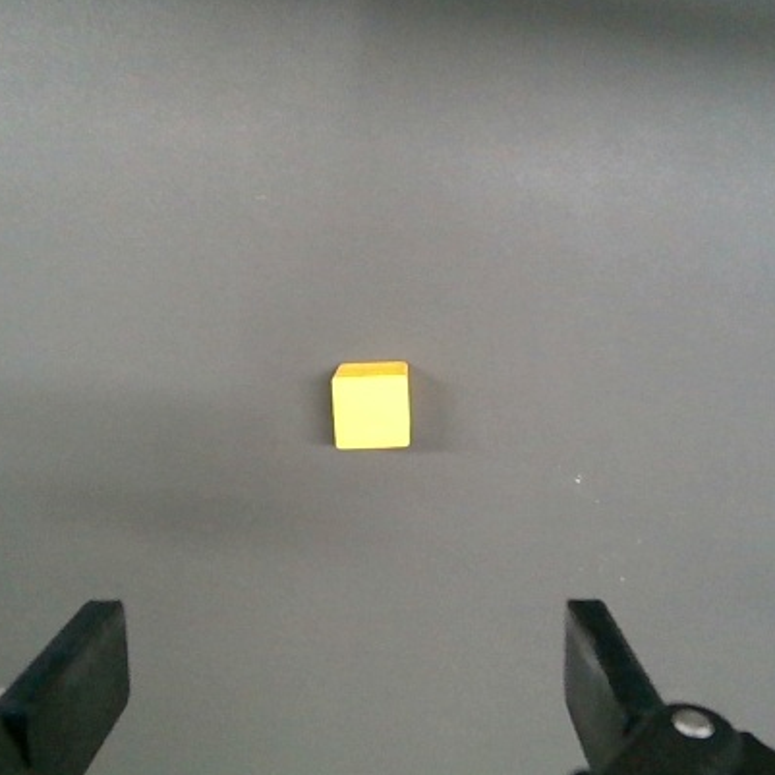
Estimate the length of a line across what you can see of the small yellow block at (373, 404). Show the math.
Real size ≈ 5.0 cm
Opposite edges: (332, 407), (408, 403)
Size in pixels = √((408 − 332)² + (407 − 403)²) = 76 px
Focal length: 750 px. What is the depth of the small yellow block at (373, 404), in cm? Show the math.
Depth = focal length × real size / size in pixels = 750 × 5.0 / 76 = 49.3 cm
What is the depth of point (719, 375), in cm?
54.0
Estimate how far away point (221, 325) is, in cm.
54.7
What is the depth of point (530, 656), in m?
0.586
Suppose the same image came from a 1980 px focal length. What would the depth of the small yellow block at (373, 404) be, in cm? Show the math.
Depth = focal length × real size / size in pixels = 1980 × 5.0 / 76 = 130.3 cm
